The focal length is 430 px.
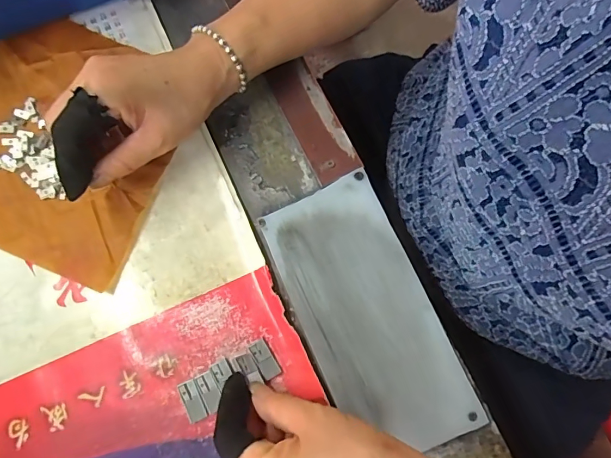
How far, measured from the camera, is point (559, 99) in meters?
0.222

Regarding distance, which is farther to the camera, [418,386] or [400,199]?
[400,199]

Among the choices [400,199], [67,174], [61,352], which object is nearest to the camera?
[67,174]

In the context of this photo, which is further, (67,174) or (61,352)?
(61,352)

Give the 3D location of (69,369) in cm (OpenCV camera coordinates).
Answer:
(-17.2, 10.2, 30.7)

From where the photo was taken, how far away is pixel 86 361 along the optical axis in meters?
0.309

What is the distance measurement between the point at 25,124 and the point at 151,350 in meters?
0.212

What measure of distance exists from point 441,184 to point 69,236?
286 mm

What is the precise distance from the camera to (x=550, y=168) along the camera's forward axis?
24.4 cm

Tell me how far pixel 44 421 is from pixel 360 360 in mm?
230

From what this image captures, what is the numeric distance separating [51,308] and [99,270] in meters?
0.046

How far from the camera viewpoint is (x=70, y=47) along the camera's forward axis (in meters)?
0.354

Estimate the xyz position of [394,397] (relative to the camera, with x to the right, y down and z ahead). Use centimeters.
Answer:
(6.2, 11.8, 30.9)

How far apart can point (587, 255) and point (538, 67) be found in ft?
0.326

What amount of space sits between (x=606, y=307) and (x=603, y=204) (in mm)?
52

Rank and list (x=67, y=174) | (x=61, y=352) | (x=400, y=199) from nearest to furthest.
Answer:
(x=67, y=174)
(x=61, y=352)
(x=400, y=199)

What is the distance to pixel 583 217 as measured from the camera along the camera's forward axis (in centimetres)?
23.5

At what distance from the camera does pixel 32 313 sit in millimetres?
314

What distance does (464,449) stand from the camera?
0.313 meters

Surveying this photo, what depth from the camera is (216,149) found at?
13.56 inches

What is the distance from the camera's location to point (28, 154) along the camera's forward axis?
33.6 cm

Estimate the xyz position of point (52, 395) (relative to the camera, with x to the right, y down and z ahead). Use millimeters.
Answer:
(-183, 120, 303)
